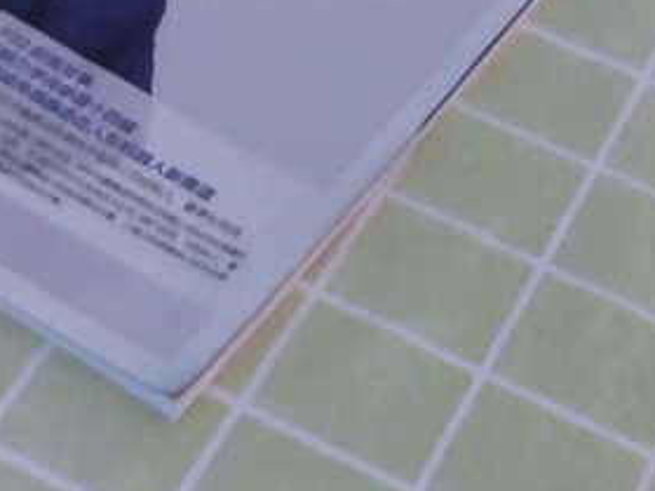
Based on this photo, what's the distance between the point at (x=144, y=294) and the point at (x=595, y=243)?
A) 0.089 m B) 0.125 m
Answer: B) 0.125 m
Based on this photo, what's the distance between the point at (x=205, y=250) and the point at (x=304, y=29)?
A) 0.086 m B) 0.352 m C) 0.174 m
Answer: A) 0.086 m
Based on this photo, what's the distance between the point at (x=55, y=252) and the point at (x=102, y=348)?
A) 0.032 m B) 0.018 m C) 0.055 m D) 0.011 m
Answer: A) 0.032 m
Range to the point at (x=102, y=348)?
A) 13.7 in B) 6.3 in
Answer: A) 13.7 in
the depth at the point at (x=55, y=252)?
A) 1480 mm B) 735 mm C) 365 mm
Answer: C) 365 mm
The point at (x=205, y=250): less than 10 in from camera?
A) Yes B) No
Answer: B) No
